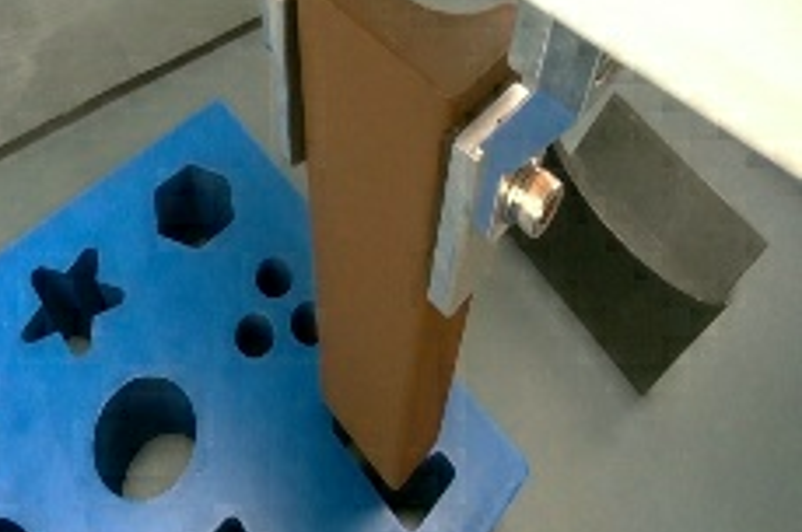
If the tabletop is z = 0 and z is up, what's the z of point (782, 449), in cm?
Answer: Approximately 0.0 centimeters
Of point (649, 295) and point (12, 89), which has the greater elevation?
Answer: Point (649, 295)
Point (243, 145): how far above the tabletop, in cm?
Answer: Approximately 5.0 centimeters
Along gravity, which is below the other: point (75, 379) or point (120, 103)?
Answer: Point (120, 103)
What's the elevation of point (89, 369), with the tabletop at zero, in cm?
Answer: Approximately 5.0 centimeters
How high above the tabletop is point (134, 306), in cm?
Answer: Approximately 5.0 centimeters
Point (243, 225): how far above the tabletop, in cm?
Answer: Approximately 4.9 centimeters
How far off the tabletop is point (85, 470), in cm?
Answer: Approximately 4.9 centimeters
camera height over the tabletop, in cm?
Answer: Approximately 27.6 centimeters
